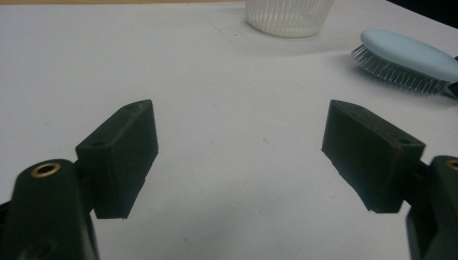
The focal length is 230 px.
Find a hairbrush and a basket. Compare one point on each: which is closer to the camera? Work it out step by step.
Hairbrush: at (405, 55), depth ≈ 26.8 cm
Basket: at (288, 16), depth ≈ 31.5 cm
Comparison: 26.8 < 31.5
Closer: hairbrush
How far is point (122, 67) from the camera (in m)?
0.23
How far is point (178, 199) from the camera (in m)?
0.14
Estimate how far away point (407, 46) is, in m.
0.28
